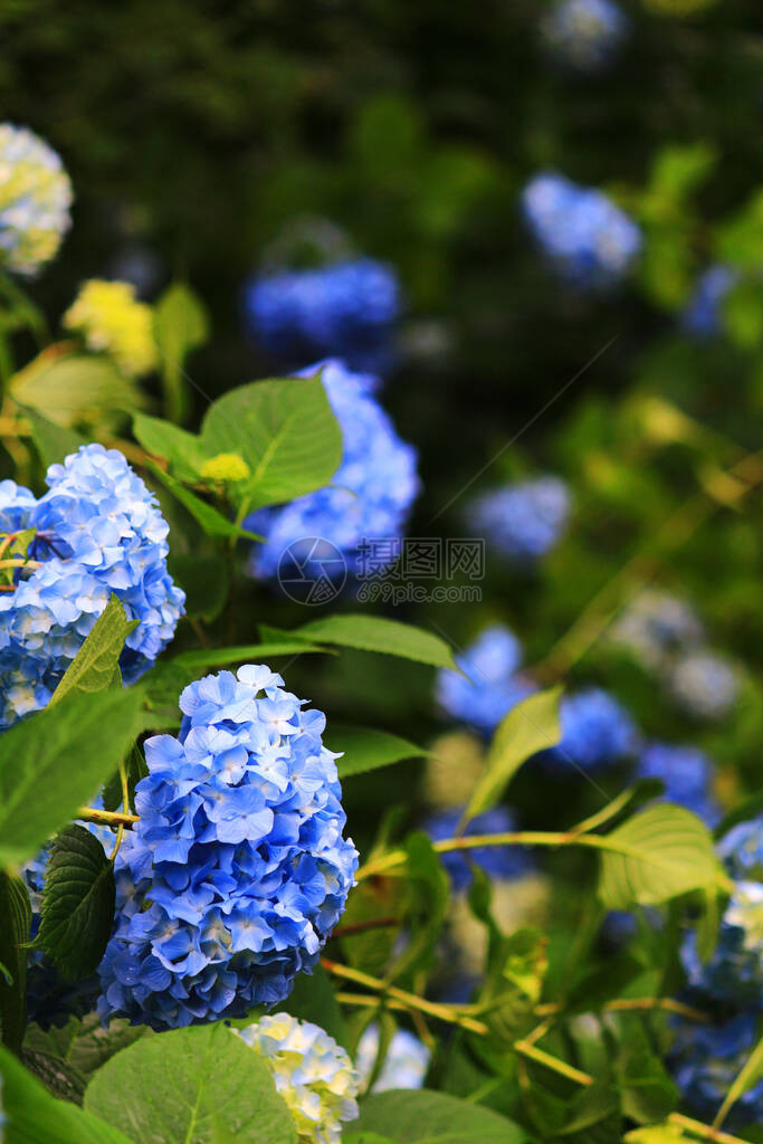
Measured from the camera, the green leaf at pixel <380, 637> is 102.6 centimeters away.
